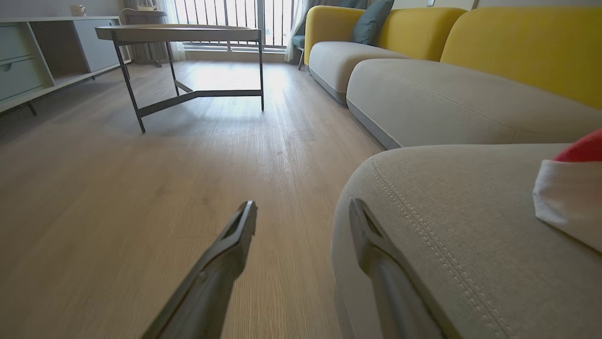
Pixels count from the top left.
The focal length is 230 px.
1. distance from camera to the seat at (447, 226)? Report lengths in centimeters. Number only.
22.0
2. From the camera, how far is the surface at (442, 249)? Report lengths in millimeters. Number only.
207
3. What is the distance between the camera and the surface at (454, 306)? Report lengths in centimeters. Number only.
17.9
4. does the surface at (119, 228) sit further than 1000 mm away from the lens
no
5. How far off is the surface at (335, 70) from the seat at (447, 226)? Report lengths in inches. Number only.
63.2
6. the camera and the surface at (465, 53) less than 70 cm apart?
no
